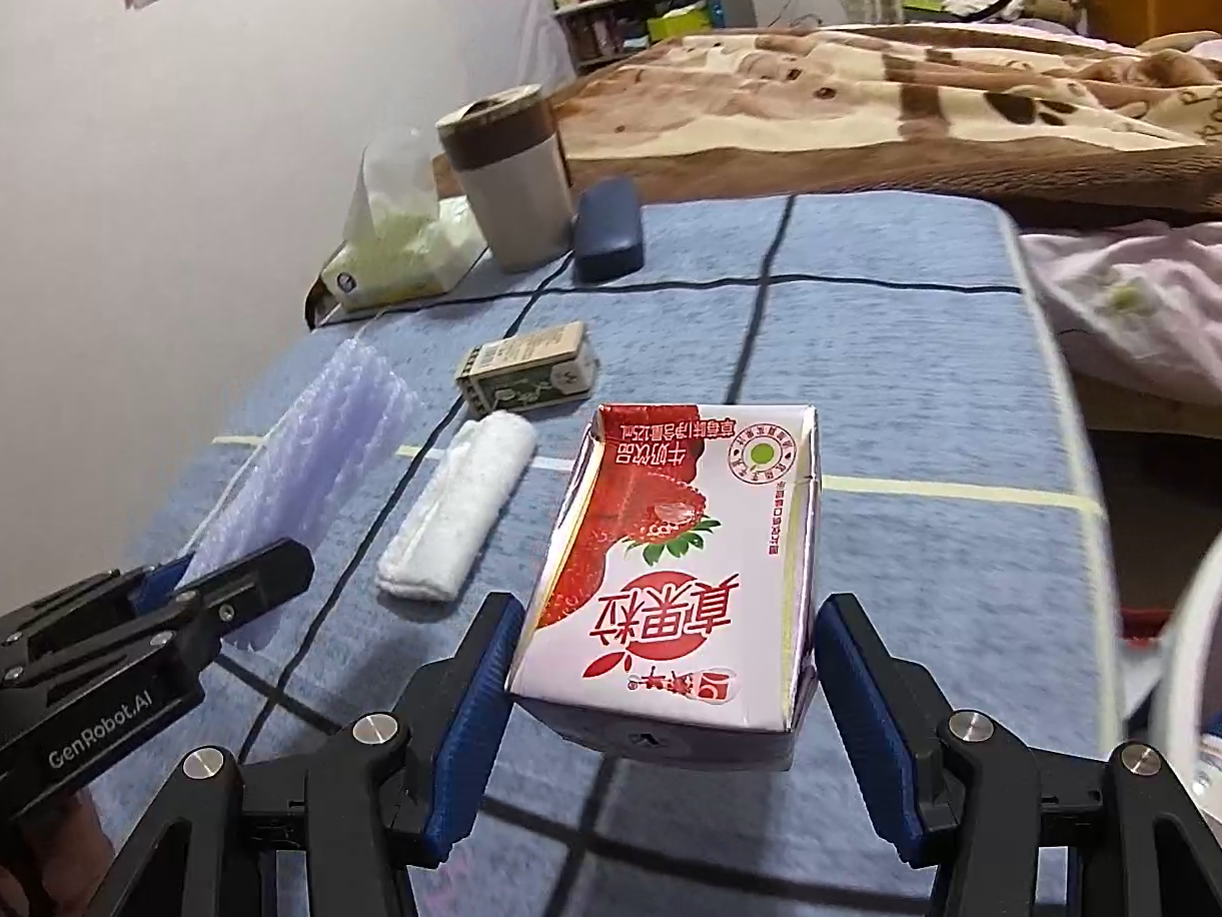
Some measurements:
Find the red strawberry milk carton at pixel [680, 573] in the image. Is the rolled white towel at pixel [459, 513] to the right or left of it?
Left
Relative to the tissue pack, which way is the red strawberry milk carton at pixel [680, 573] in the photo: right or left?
Right
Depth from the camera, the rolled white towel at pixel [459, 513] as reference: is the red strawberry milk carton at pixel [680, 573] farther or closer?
Closer
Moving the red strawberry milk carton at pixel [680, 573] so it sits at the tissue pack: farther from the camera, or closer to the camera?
Farther
